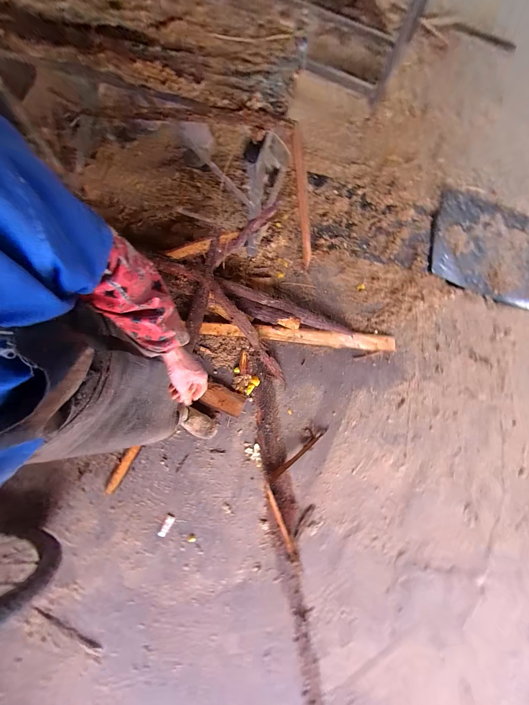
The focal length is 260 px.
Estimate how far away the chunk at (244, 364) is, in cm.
134.5
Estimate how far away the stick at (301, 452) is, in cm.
124.8
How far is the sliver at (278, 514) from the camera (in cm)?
120.3
